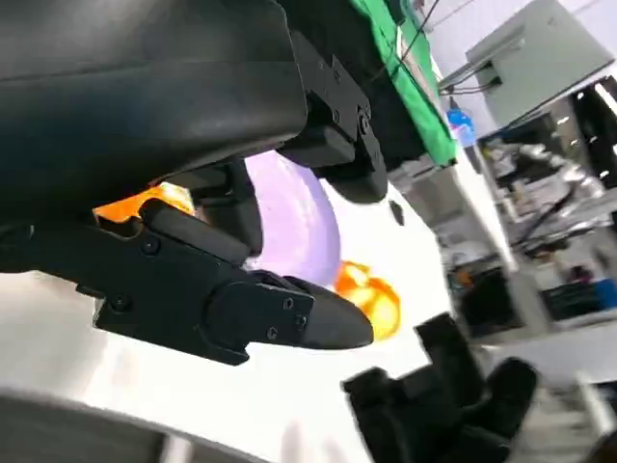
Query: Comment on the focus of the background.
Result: Blurry and out of focus
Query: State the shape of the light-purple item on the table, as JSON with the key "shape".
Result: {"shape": "round"}
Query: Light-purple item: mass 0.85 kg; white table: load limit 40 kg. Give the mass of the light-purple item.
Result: 0.85 kg
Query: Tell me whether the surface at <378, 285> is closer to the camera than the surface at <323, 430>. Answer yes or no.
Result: no
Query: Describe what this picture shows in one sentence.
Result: Black robotic gripper fingers reach over a white table holding a round light-purple item and glossy orange objects, with a cluttered, blurry room behind.
